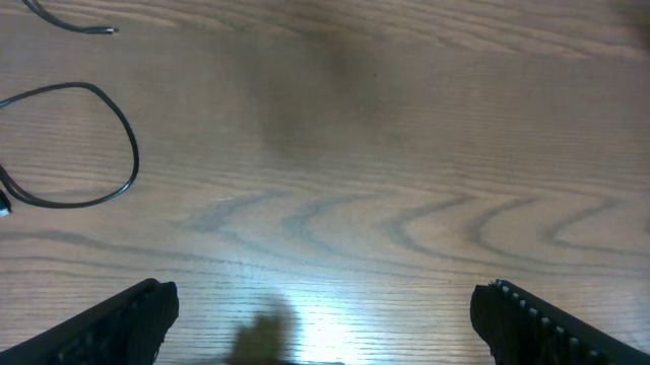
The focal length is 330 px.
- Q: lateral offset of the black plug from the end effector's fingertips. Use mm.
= 324 left
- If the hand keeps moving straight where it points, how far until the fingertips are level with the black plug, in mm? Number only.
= 214
